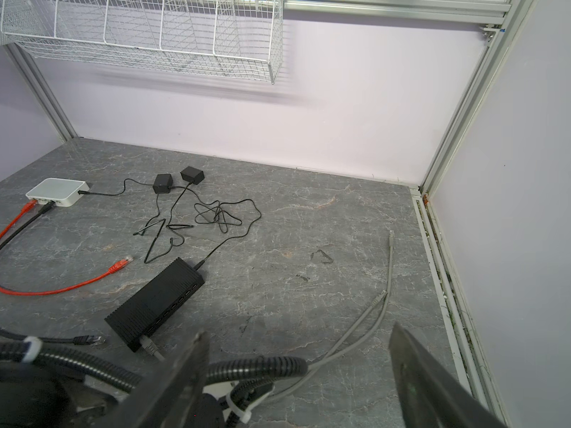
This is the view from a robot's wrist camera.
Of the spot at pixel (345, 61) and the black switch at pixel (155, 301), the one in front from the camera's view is the black switch at pixel (155, 301).
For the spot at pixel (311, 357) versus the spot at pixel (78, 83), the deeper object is the spot at pixel (78, 83).
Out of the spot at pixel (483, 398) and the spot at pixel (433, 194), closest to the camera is the spot at pixel (483, 398).
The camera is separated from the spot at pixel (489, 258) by 447 mm.
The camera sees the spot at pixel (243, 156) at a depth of 785 mm.
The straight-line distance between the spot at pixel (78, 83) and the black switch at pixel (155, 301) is 720 mm.
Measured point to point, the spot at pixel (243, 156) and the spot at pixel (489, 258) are 681 mm apart.
